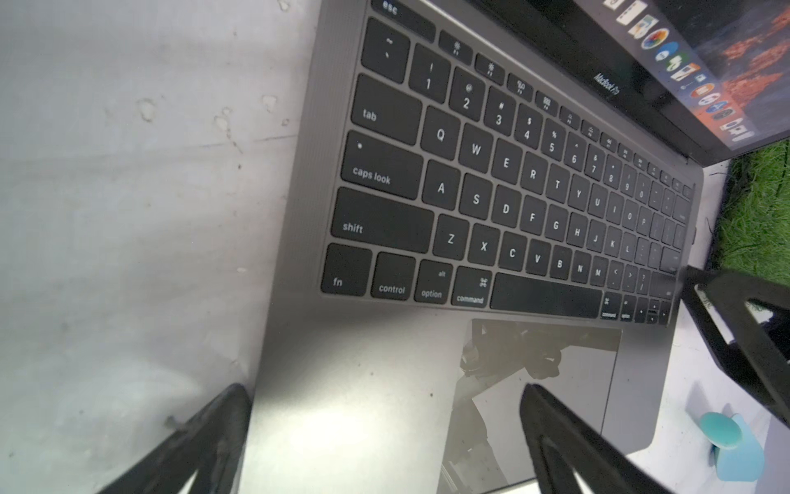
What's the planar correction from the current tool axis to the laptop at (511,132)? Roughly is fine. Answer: 55 millimeters to the right, then 73 millimeters up
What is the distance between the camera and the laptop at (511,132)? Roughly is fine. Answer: 125 millimeters
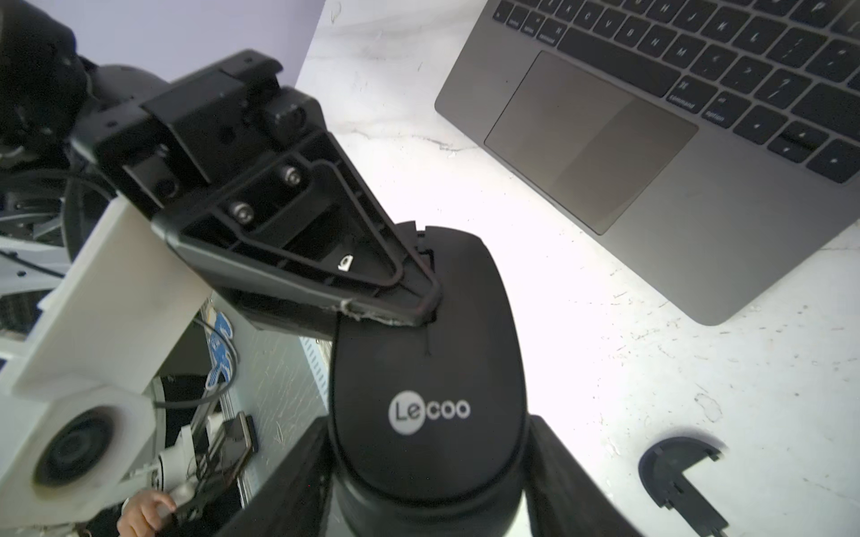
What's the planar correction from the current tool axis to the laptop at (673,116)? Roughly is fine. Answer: 166 millimeters to the right, then 79 millimeters up
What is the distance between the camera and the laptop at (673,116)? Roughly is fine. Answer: 203 millimeters
